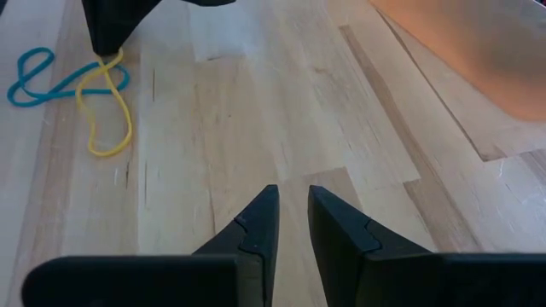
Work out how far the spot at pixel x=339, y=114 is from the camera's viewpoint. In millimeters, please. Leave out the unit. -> 202
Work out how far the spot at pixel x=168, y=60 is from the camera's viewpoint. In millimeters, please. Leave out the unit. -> 238
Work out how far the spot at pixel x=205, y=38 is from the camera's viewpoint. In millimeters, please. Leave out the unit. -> 251
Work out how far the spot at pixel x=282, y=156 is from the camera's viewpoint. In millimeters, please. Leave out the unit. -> 187
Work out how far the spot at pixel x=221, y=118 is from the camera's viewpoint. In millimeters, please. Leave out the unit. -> 205
